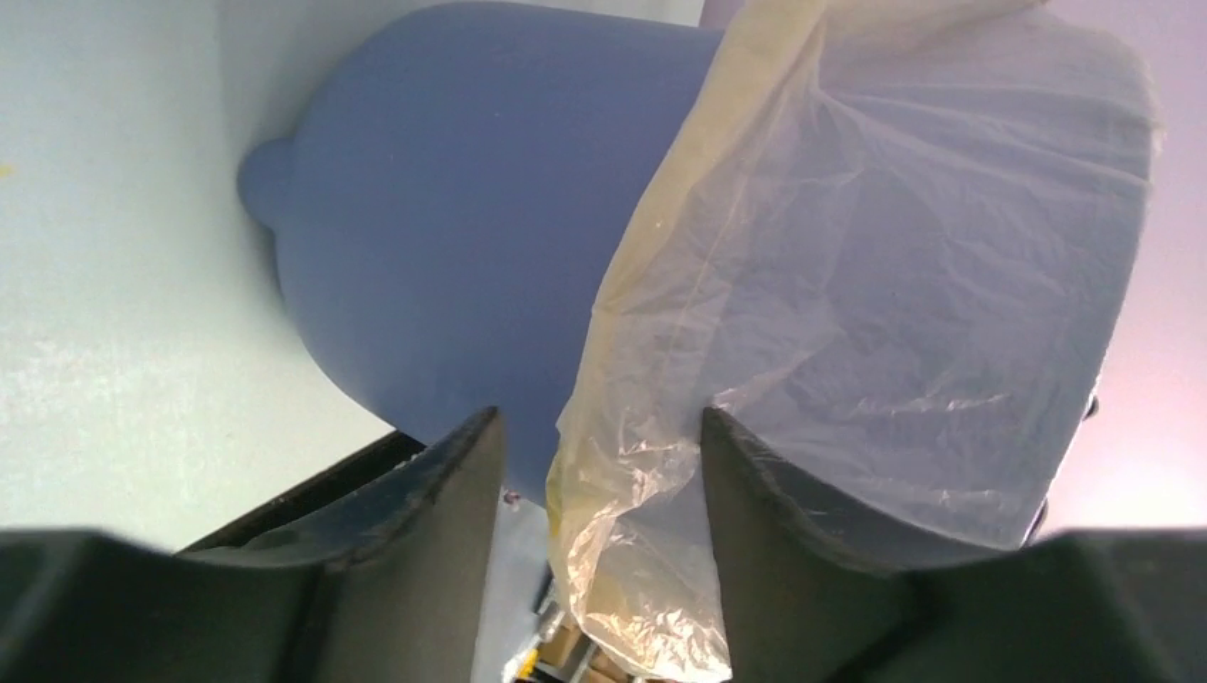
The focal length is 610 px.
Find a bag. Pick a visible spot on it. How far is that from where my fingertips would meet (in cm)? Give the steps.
Where the fingertips would meet: pixel (600, 417), depth ~ 14.9 cm
Bag: pixel (861, 290), depth ~ 14.3 cm
Ahead = object depth - fingertip depth = 14.3 - 14.9 = -0.6 cm
Right of the fingertips ~ 6.1 cm
Down from the fingertips ~ -3.0 cm
Distance = sqrt(ahead**2 + right**2 + down**2) = sqrt((-0.6)**2 + 6.1**2 + (-3.0)**2) = 6.8 cm
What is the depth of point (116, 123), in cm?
18.7
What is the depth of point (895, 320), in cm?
14.2
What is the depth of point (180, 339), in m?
0.232
